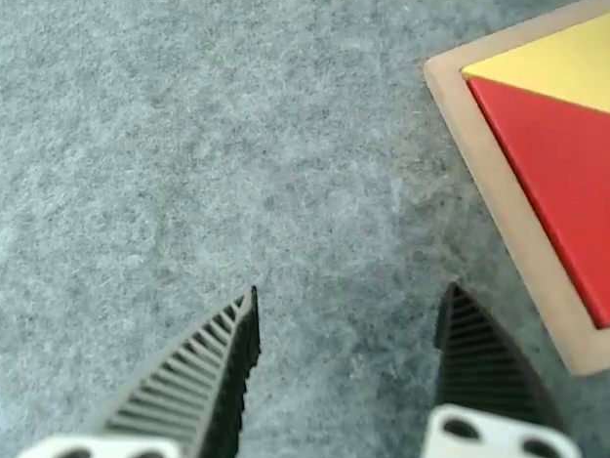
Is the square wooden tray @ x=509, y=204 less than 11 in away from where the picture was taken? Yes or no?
yes
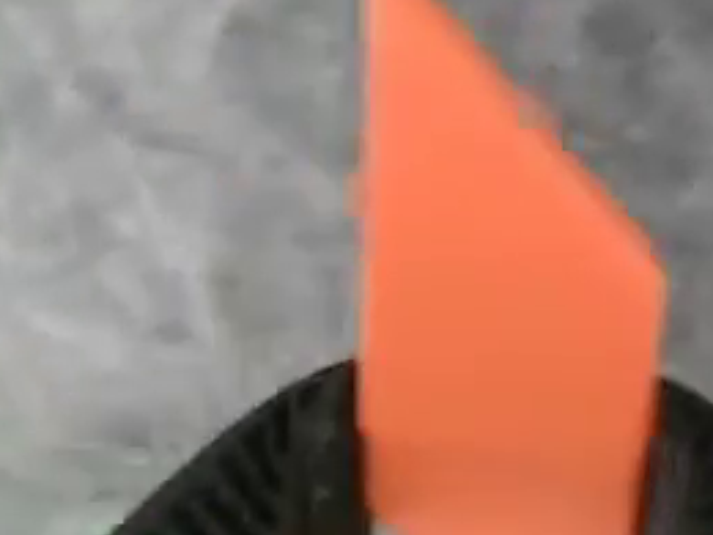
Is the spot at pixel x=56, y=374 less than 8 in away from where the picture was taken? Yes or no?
yes
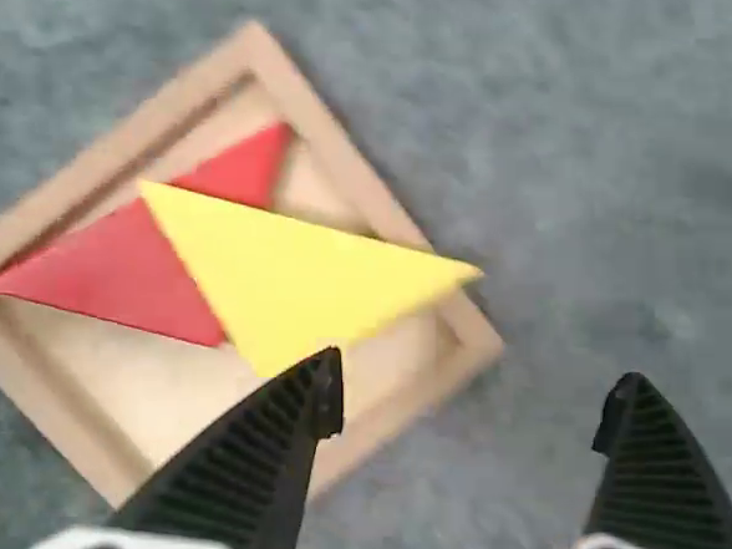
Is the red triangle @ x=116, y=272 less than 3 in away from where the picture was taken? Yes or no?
no
